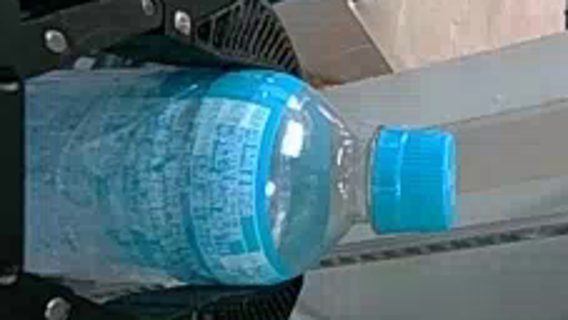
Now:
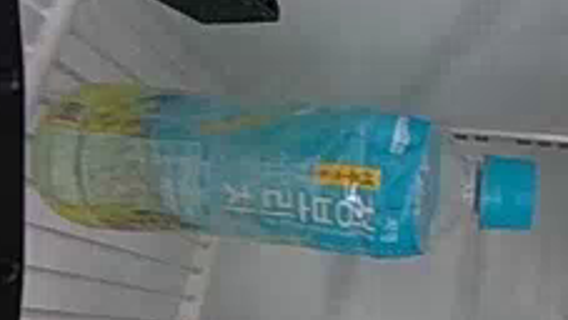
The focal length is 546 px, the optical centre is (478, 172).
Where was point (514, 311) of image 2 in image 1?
out of view
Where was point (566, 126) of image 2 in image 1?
out of view
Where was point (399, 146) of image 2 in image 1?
out of view
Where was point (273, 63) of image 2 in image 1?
out of view
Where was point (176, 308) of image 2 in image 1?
out of view
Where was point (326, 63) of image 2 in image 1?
out of view
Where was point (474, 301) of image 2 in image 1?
out of view
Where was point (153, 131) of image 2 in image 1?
out of view
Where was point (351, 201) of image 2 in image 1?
out of view
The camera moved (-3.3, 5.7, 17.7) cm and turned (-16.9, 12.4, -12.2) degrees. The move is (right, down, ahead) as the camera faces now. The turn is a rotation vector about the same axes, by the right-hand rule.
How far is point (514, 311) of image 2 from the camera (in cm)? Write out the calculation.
Same point in image 1: out of view, so can't triangulate
Estimated depth ≈ 36.6 cm
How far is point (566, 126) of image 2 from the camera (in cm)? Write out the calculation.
Same point in image 1: out of view, so can't triangulate
Estimated depth ≈ 33.9 cm
